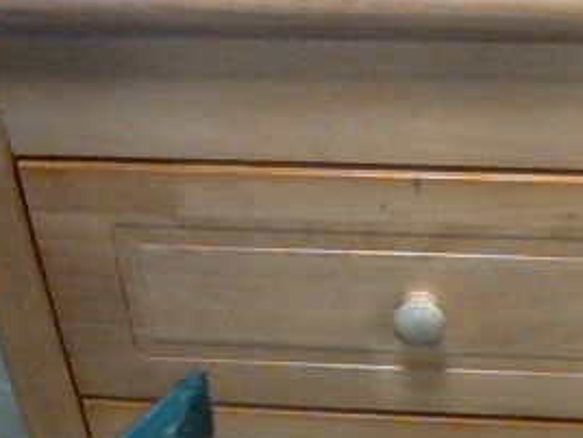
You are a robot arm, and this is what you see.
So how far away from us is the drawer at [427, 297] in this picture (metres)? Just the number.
0.412
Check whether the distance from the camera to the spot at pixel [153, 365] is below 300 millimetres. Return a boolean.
false
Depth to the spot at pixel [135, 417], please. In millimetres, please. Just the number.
497
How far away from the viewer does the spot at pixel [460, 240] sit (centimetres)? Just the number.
39.4
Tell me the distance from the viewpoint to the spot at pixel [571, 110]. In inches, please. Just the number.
13.8
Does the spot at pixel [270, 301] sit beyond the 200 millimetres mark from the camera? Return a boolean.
true
